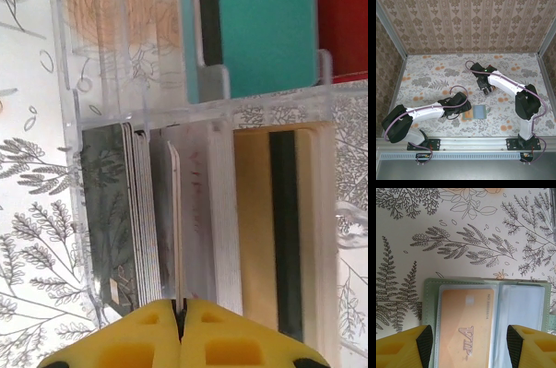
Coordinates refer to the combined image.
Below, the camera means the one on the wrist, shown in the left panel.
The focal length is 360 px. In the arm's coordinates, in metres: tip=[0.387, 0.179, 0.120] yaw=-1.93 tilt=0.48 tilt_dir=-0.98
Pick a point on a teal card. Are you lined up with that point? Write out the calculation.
Teal card: at (265, 26)
Spot straight below the gripper: (140, 266)
Error right in the picture ~ 0.039 m
Error up in the picture ~ 0.086 m
Picture right, in the arm's axes = (cos(yaw), sin(yaw)) = (cos(-1.93), sin(-1.93)) = (-0.352, -0.936)
Picture up, in the arm's axes = (-sin(yaw), cos(yaw)) = (0.936, -0.352)
Move = error right * picture right + error up * picture up = 0.039 * (-0.352, -0.936) + 0.086 * (0.936, -0.352) = (0.067, -0.067) m
Goal = tip + move = (0.387, 0.179) + (0.067, -0.067) = (0.454, 0.112) m
Length of the move = sqrt(0.067**2 + (-0.067)**2) = 0.095 m
Lined up (within 0.02 m)? 0.095 >= 0.02, so no
